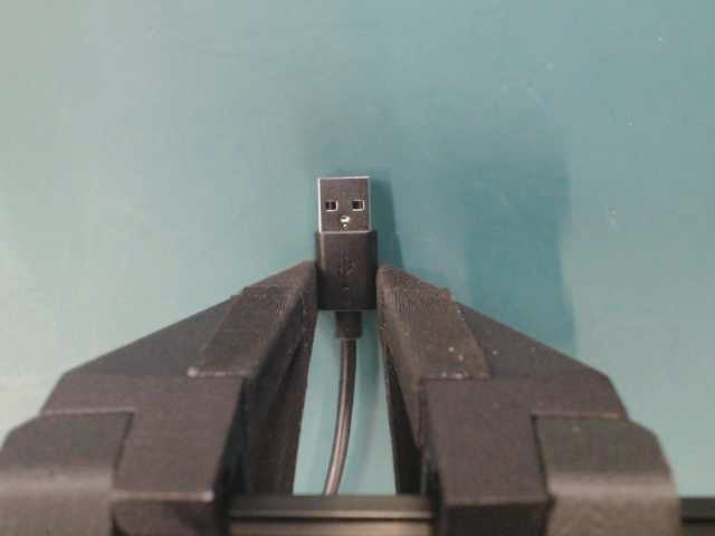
d(the point at [301, 74], the point at [534, 306]) (millimeters): 68
distance camera to the USB (millimeters): 162
farther item, the point at [498, 348] vs the point at [461, 161]: point at [461, 161]
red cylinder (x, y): not in the image
